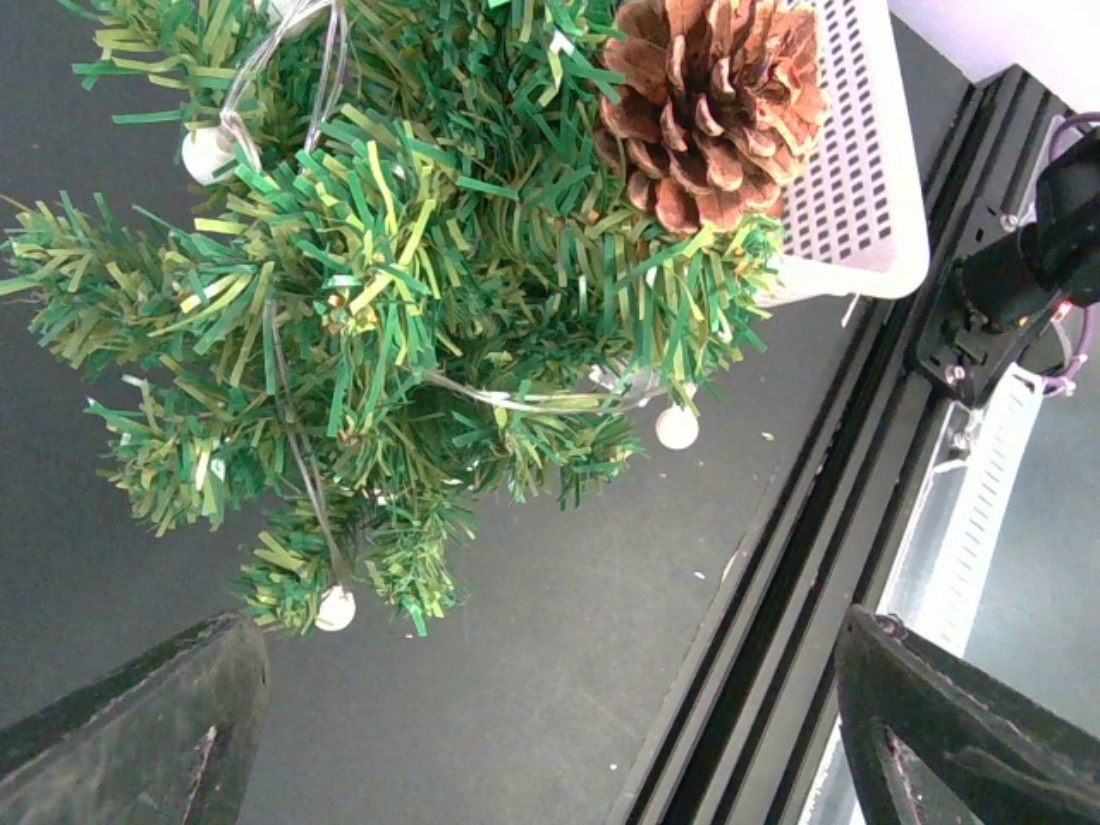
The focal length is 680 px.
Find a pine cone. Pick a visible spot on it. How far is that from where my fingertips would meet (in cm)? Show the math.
Where the fingertips would meet: at (556, 650), depth ≈ 9.6 cm
Pine cone: at (719, 116), depth ≈ 11.4 cm
Forward = object depth - fingertip depth = 11.4 - 9.6 = 1.8 cm
Right of the fingertips ≈ 2.8 cm
Down from the fingertips ≈ -8.4 cm
Distance = √(forward² + right² + down²) = √(1.8² + 2.8² + (-8.4)²) = 9.0 cm
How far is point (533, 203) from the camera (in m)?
0.141
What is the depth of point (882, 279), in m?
0.374
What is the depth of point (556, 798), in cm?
33.7
